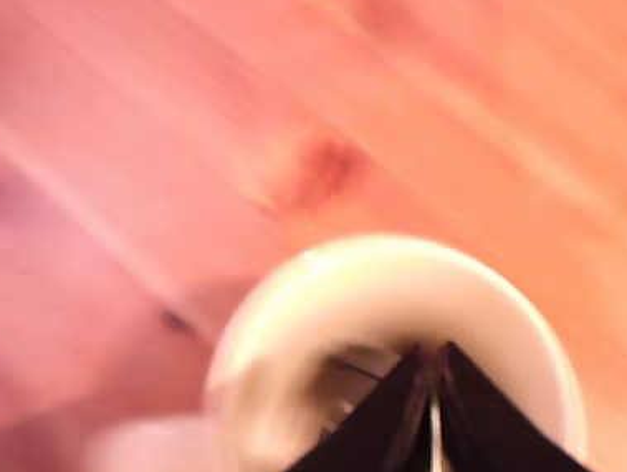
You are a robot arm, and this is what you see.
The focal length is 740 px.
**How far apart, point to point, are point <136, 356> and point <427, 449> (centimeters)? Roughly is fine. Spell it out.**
sixteen centimetres

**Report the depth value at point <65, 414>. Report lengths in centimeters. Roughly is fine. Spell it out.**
twenty-four centimetres

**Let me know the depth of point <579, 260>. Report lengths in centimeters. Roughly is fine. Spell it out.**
twenty-seven centimetres

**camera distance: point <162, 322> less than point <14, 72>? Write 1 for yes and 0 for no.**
1

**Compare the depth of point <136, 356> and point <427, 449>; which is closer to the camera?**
point <427, 449>

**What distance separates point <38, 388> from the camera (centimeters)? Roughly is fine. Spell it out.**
twenty-four centimetres

